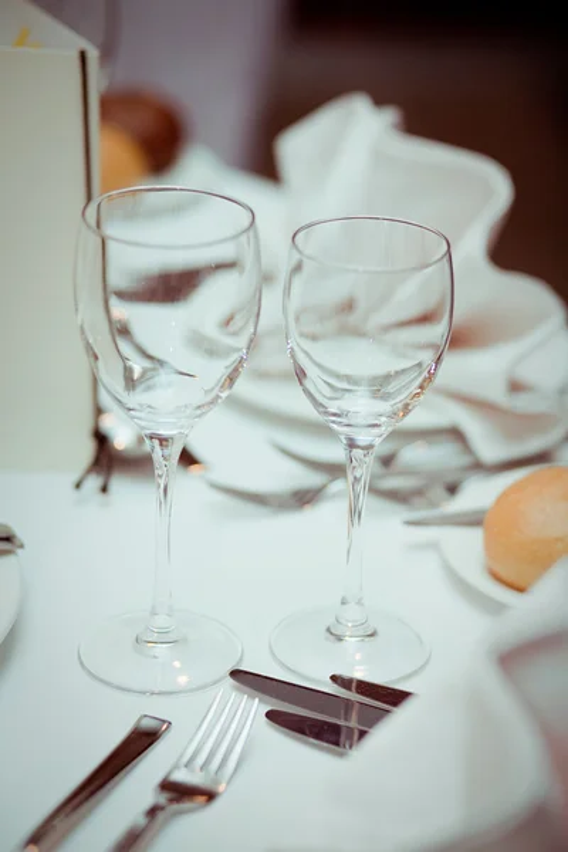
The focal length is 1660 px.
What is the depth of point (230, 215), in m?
0.66
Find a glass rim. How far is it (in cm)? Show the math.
Pixel: (158, 189)
Edge pixels: (81, 213), (254, 219)
Size in the image = √((254 - 81)² + (219 - 213)²) = 173 px
Actual size ≈ 6.6 cm
Distance from the camera = focal length × actual size / size in the image = 1660 × 6.6 / 173 = 63.3 cm
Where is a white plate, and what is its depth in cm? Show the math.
Pixel: (306, 413)
Edge pixels: (232, 391), (450, 422)
Size in the image = √((450 - 232)² + (422 - 391)²) = 220 px
Actual size ≈ 11.6 cm
Distance from the camera = focal length × actual size / size in the image = 1660 × 11.6 / 220 = 87.5 cm
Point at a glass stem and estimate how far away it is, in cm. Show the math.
Pixel: (164, 519)
Edge pixels: (159, 642), (165, 438)
Size in the image = √((165 - 159)² + (642 - 438)²) = 204 px
Actual size ≈ 8.3 cm
Distance from the camera = focal length × actual size / size in the image = 1660 × 8.3 / 204 = 67.5 cm
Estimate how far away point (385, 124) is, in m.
1.04
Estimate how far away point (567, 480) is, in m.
0.70
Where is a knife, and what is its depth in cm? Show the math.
Pixel: (311, 699)
Edge pixels: (229, 673), (382, 719)
Size in the image = √((382 - 229)² + (719 - 673)²) = 160 px
Actual size ≈ 6.0 cm
Distance from the camera = focal length × actual size / size in the image = 1660 × 6.0 / 160 = 62.2 cm
